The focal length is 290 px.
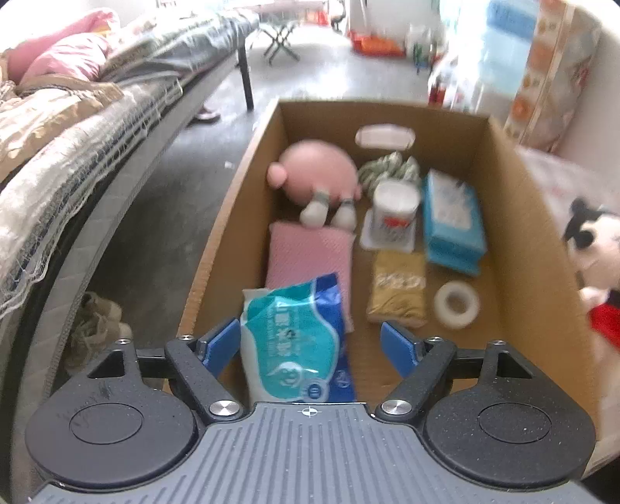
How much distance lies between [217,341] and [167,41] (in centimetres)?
80.6

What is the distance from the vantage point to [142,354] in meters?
0.083

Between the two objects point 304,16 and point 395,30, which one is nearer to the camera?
point 395,30

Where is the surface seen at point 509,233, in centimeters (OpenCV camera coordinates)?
(20.6, -2.4, 25.2)

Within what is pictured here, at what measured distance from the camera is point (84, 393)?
0.053 metres

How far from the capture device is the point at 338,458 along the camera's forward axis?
0.151ft

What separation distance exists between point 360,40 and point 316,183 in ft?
6.947

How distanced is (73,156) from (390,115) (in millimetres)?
469

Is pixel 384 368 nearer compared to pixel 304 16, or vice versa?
pixel 384 368

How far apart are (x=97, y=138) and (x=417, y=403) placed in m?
0.544

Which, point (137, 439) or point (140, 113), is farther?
point (140, 113)

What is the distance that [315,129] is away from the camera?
0.343m

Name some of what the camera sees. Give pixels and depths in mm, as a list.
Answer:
- tape roll (456, 304): 266 mm
- green cloth (391, 167): 341 mm
- pink plush pig (318, 175): 293 mm
- yellow pack (397, 287): 259 mm
- cardboard box (233, 217): 214 mm
- teal-and-blue tissue pack (298, 341): 207 mm

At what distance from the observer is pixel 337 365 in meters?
0.206

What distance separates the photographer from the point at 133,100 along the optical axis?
0.433 m

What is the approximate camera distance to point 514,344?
220 millimetres

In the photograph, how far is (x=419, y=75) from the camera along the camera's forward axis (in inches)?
60.76

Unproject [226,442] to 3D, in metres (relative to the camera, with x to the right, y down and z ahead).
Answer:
(-0.017, 0.038, 0.049)
